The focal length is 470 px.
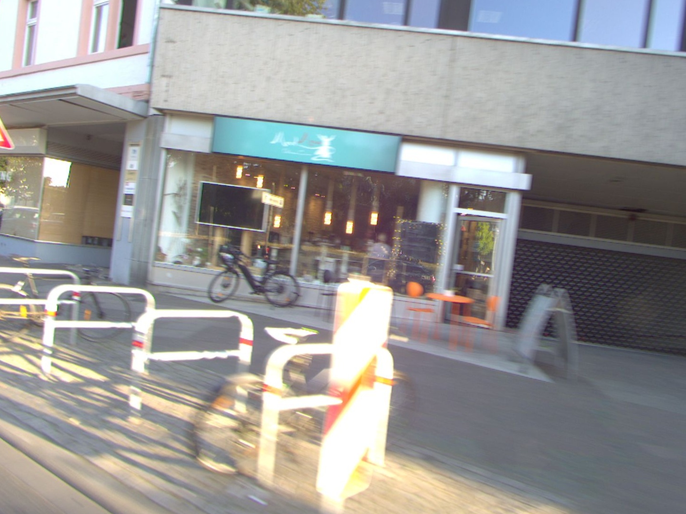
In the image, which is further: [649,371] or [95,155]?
[95,155]

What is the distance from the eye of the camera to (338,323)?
8327mm

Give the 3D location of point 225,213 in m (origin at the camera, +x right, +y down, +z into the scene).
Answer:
(-2.44, -0.87, 9.96)

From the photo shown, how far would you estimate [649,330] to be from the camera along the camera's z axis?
672 inches

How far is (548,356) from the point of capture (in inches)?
290

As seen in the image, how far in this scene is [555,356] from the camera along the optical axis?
24.6 ft

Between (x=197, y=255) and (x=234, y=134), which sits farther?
(x=197, y=255)

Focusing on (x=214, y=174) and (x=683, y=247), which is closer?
(x=214, y=174)

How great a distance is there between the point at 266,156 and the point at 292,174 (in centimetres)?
426

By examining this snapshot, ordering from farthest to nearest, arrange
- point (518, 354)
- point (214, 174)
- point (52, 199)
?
point (52, 199) → point (214, 174) → point (518, 354)

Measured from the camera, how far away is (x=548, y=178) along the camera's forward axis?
400 inches

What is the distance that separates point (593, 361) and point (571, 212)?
538cm

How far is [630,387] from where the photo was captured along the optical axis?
6.00 meters

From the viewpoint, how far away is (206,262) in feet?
33.3

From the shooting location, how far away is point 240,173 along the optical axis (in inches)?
458

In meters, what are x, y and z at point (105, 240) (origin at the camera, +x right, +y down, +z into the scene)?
(-6.96, -0.44, 14.21)

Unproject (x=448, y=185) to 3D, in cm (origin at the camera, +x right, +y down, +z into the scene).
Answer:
(216, -140, 944)

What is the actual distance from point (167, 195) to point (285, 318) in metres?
4.15

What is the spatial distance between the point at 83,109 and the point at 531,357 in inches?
387

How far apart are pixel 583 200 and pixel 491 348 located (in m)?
5.85

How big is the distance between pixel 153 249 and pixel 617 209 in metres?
11.0

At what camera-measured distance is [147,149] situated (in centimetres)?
1039

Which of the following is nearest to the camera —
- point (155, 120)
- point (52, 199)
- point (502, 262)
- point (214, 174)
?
point (502, 262)
